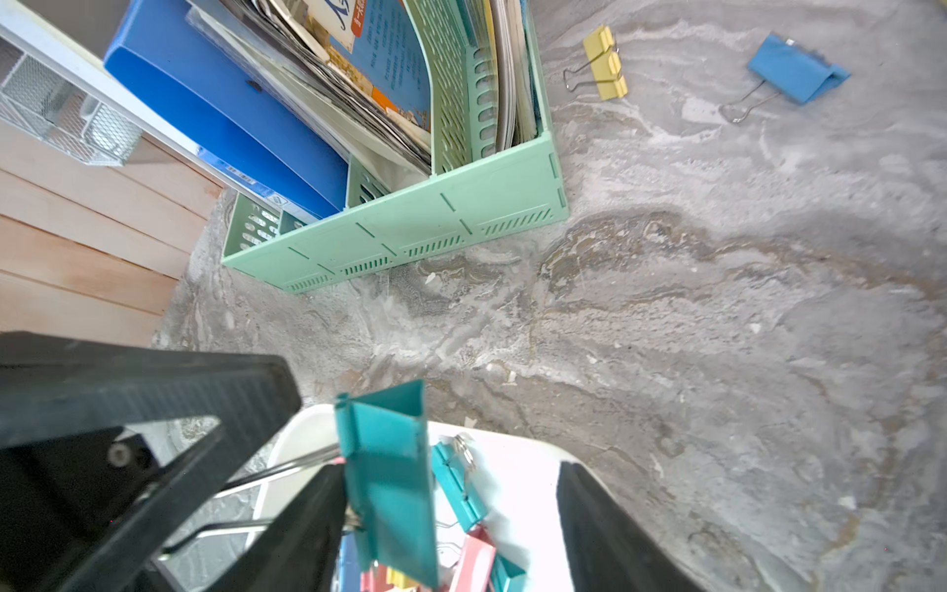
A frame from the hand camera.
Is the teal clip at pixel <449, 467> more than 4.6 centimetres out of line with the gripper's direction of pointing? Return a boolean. true
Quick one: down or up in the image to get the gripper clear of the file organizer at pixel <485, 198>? down
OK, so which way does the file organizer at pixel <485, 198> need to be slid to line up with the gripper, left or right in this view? left
